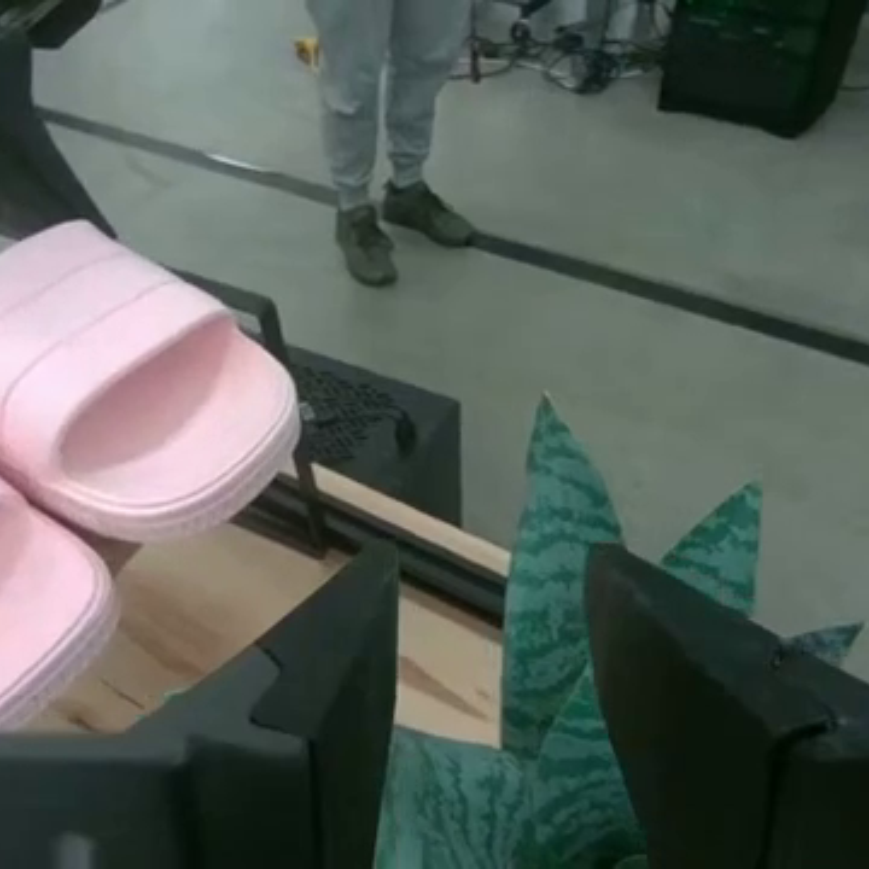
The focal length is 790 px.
Give the distance from the end effector fingertips to the pink slide at 90,372.
(A) 19.5 centimeters
(B) 33.2 centimeters
Answer:
(A)
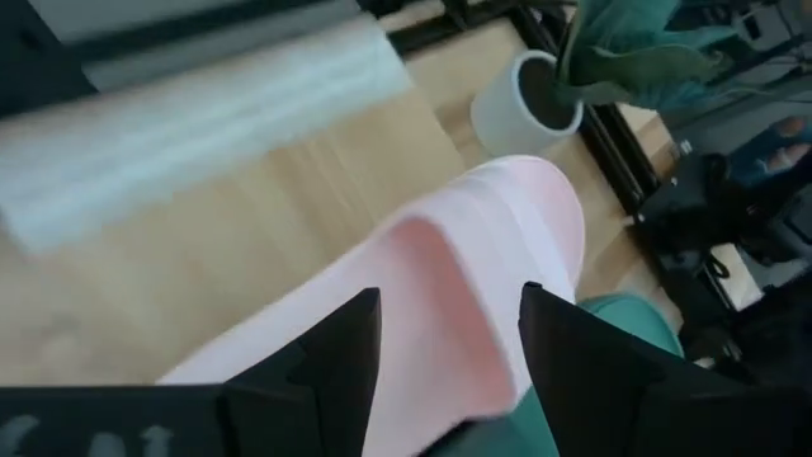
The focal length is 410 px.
Give the distance from the end effector fingertips to the pink slide.
(A) 6.8 centimeters
(B) 4.4 centimeters
(C) 16.4 centimeters
(D) 10.6 centimeters
Answer:
(A)
